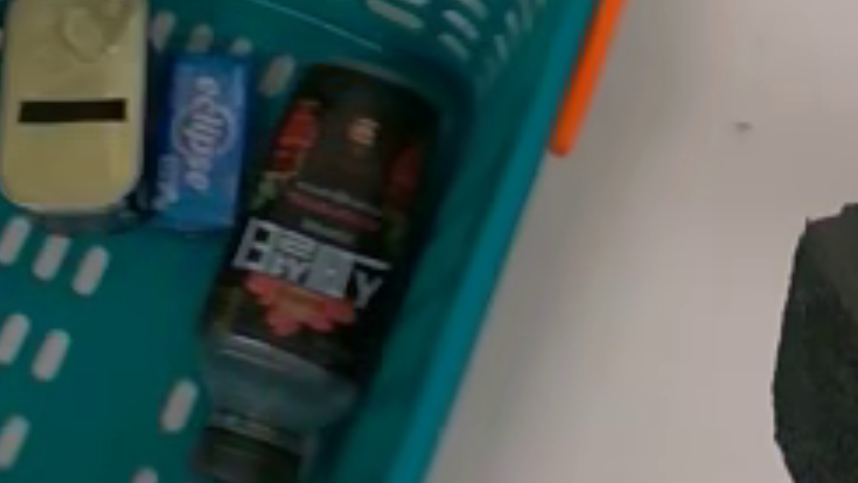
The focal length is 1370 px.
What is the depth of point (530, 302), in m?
0.423
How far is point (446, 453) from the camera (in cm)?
40.6
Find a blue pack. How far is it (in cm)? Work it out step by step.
Pixel: (208, 92)
Opposite edges: (188, 228), (214, 55)
Span in pixels = √((214 − 188)² + (228 − 55)²) = 175 px
Real span ≈ 7.5 cm
Distance = focal length × real span / span in pixels = 1370 × 7.5 / 175 = 58.7 cm
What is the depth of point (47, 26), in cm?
55.1
